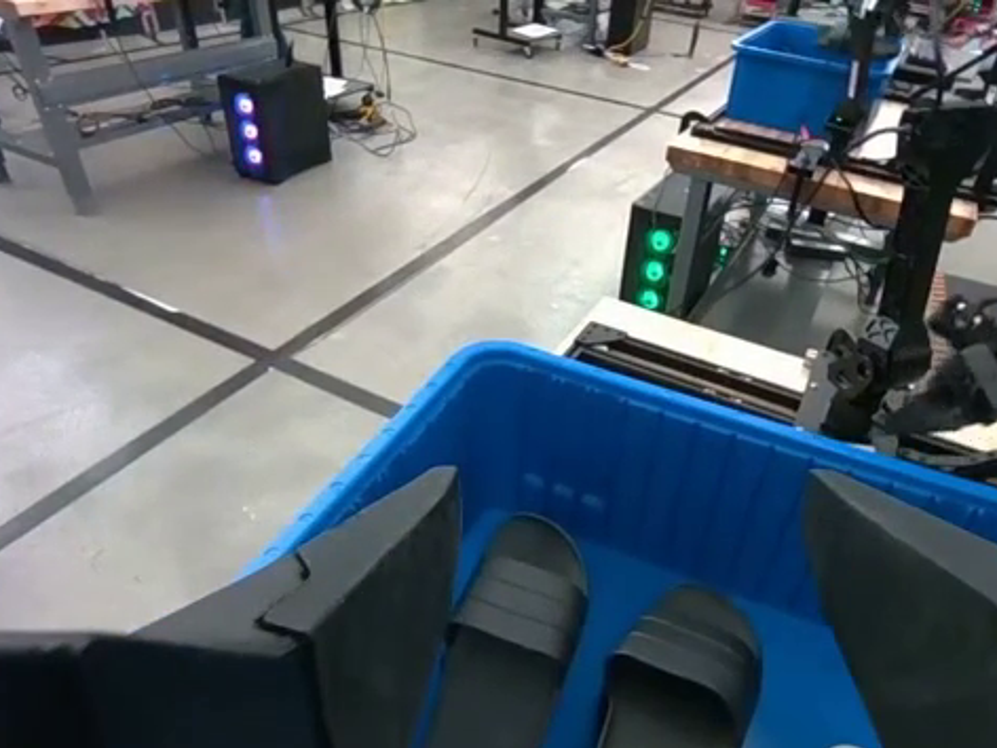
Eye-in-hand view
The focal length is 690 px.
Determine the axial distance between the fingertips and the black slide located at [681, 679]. 10.7 inches
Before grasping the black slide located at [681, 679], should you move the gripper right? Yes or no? Yes
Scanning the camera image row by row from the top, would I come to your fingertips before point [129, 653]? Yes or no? Yes
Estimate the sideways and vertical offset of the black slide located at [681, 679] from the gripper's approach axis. 2.1 inches to the right, 11.4 inches down
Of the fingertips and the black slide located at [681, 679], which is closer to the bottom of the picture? The black slide located at [681, 679]
